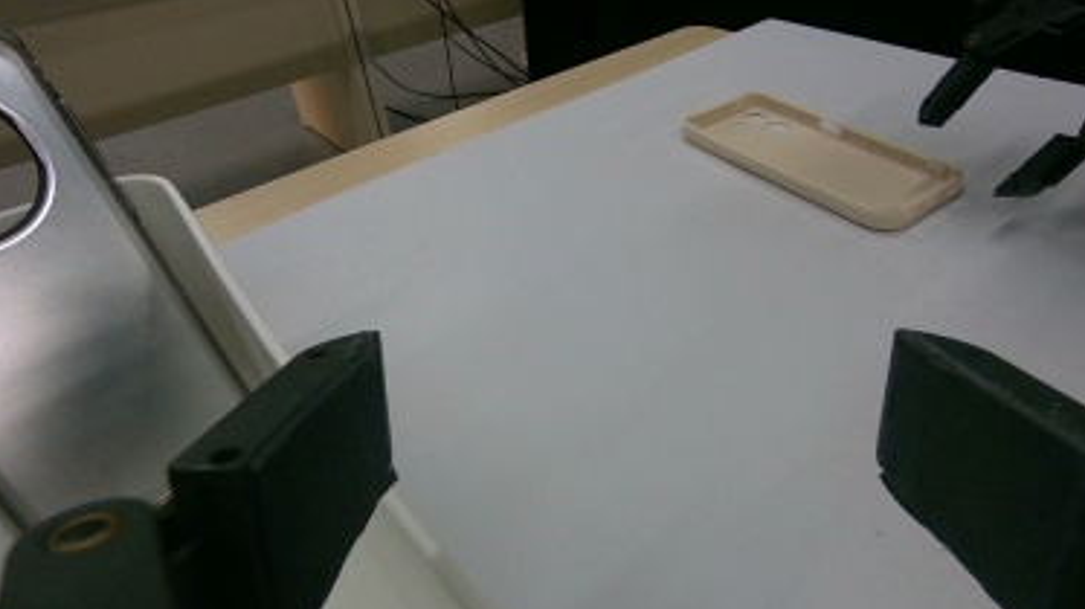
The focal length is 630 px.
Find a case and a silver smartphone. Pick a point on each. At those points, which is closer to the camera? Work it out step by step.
Case: at (828, 158), depth: about 40.4 cm
Silver smartphone: at (73, 349), depth: about 21.4 cm
Comparison: 21.4 < 40.4
Closer to the camera: silver smartphone
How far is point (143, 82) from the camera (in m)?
1.346
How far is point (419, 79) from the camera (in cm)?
225.2
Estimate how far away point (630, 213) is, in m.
0.368
